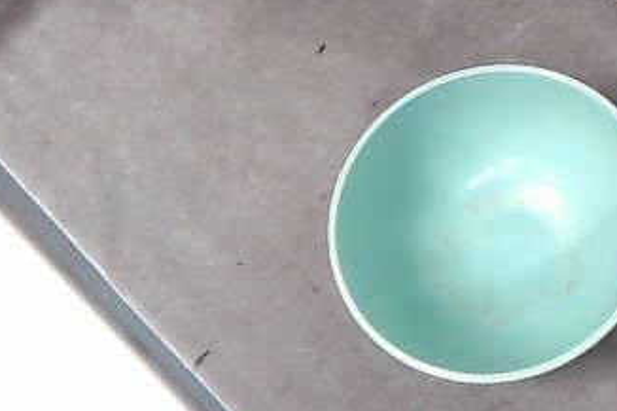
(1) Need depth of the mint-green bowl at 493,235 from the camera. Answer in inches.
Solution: about 14 in
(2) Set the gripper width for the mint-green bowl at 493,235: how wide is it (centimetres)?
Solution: about 12 cm
